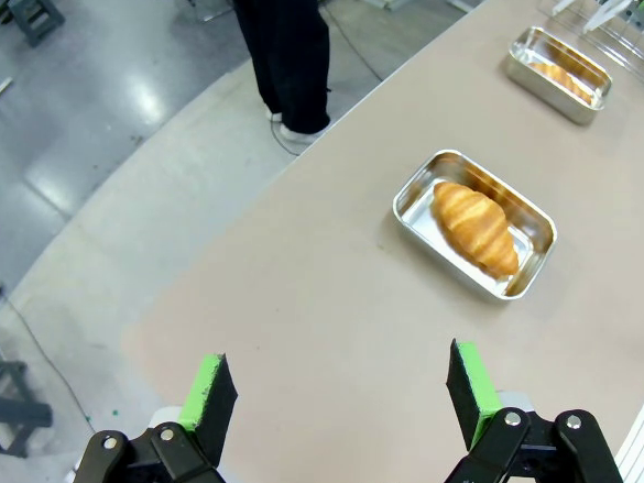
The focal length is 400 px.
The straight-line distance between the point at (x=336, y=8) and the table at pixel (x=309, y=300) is two hundred six centimetres.
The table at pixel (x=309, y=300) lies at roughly forty-seven centimetres from the camera.
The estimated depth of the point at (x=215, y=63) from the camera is one hundred eighty-eight centimetres.
